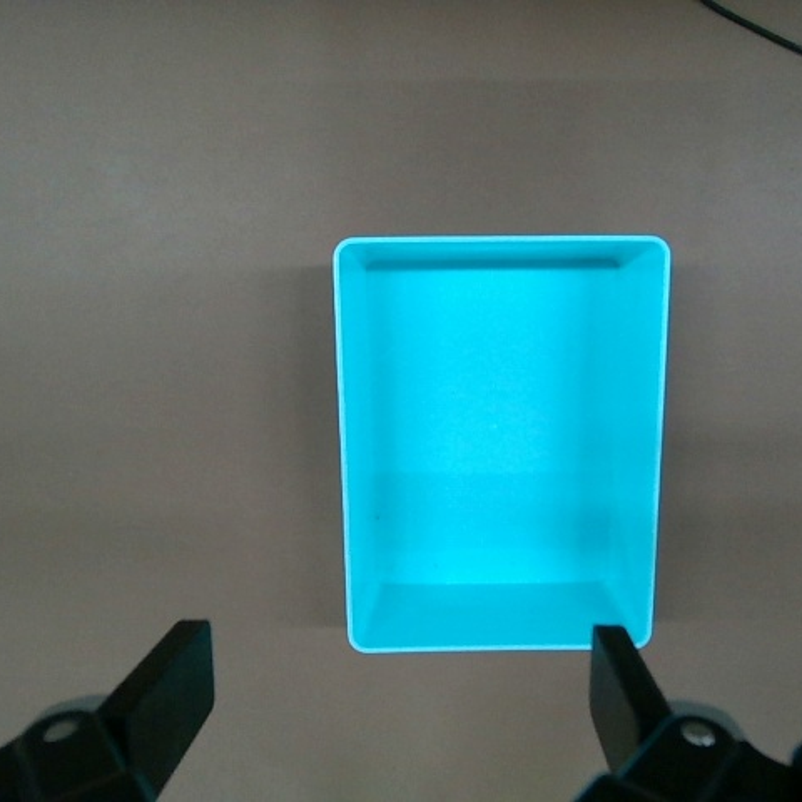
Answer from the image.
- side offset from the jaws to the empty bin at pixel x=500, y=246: Right 0.052 m
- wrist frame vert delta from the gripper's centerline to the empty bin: Up 0.140 m
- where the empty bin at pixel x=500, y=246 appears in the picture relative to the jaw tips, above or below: Above
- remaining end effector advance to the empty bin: 0.348 m
